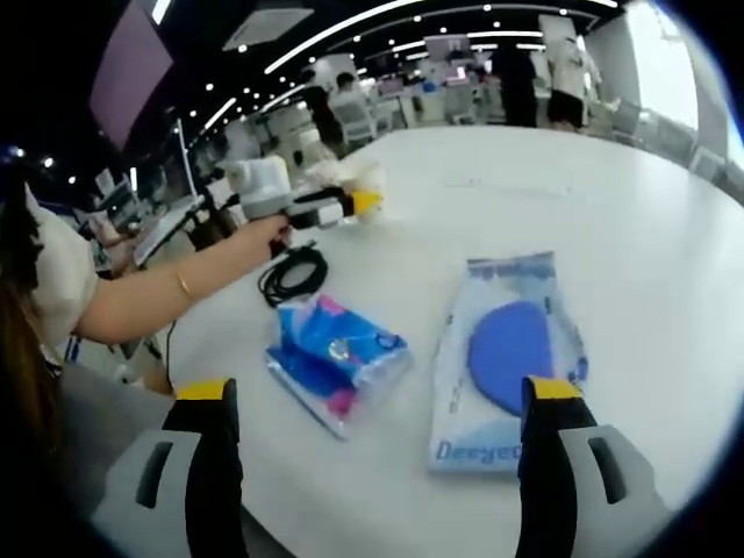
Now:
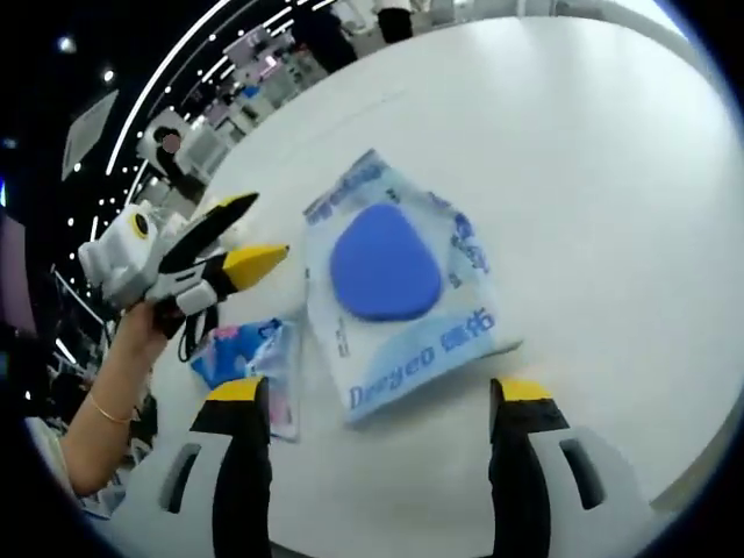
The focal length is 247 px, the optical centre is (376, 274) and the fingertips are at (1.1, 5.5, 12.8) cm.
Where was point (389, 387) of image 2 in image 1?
[481, 460]
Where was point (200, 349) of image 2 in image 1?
[296, 301]
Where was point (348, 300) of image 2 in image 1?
[476, 369]
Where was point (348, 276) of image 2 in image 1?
[485, 348]
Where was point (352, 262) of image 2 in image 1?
[495, 338]
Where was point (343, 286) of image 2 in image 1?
[477, 355]
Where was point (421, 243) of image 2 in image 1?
[550, 359]
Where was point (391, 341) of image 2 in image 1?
[495, 423]
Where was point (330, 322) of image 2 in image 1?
[452, 377]
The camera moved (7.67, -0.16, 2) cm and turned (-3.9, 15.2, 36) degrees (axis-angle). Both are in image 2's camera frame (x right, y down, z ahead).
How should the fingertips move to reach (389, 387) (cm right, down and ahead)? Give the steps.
Same point in image 1: (481, 460)
Lens distortion: too large to triangulate
Depth by eye ~ 11.3 cm
Right of the camera ~ 0.6 cm
Down from the camera ~ 5.6 cm
Offset = (right, down, depth) - fingertips = (0.6, 5.6, 11.3) - (1.1, 5.5, 12.8) = (-0.5, 0.1, -1.5) cm
If I closed now, would that point be between the fingertips? yes
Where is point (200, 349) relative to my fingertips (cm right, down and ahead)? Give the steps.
Same point in image 1: (296, 301)
Lens distortion: too large to triangulate
Depth by eye ~ 21.5 cm
Right of the camera ~ -19.7 cm
Down from the camera ~ 8.3 cm
Offset = (right, down, depth) - fingertips = (-19.7, 8.3, 21.5) - (1.1, 5.5, 12.8) = (-20.8, 2.8, 8.7) cm
If I closed now, would that point be between the fingertips? no
